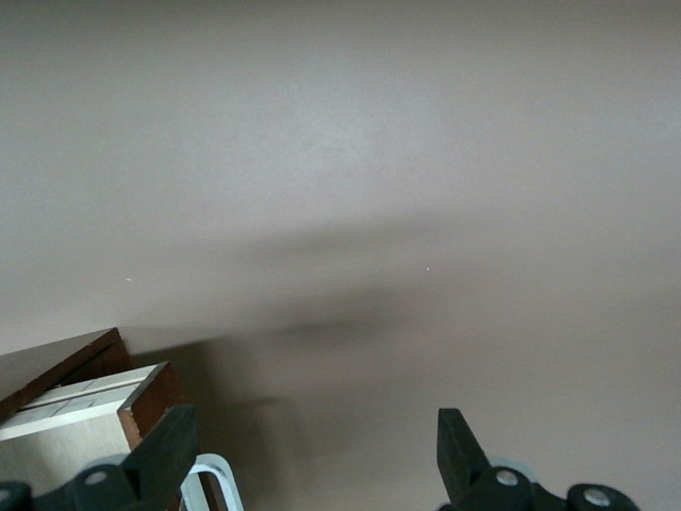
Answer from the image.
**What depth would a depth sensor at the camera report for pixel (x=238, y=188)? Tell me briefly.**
Around 17.5 in.

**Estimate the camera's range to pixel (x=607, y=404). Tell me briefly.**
20.0 in.

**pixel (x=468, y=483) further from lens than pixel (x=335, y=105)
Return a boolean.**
false

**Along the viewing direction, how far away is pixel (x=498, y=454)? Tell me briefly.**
Around 20.4 in.

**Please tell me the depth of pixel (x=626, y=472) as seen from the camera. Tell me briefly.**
20.8 in or so.

